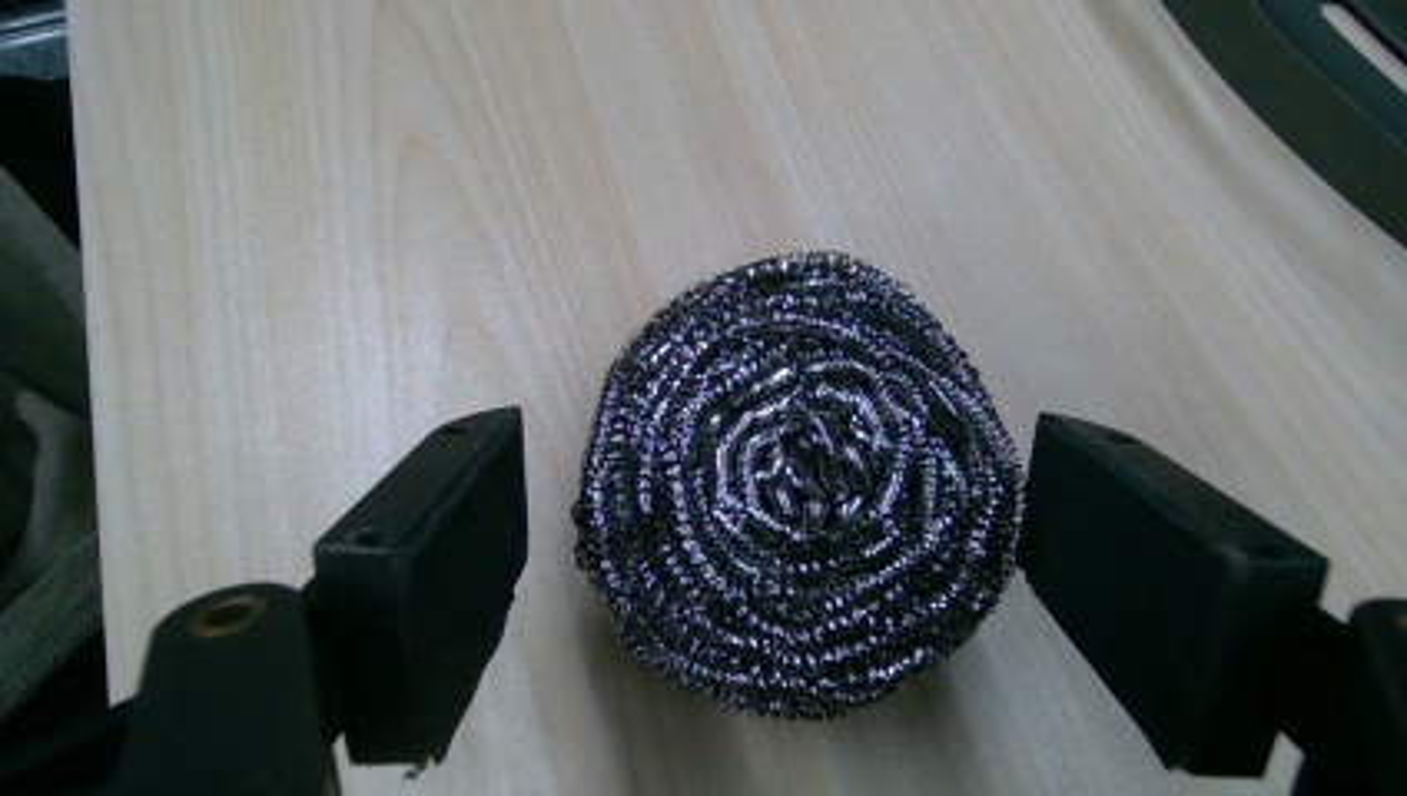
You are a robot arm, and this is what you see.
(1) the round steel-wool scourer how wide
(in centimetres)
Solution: Maybe 5.8 cm.
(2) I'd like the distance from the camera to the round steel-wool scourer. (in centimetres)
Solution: 9.1 cm or so.
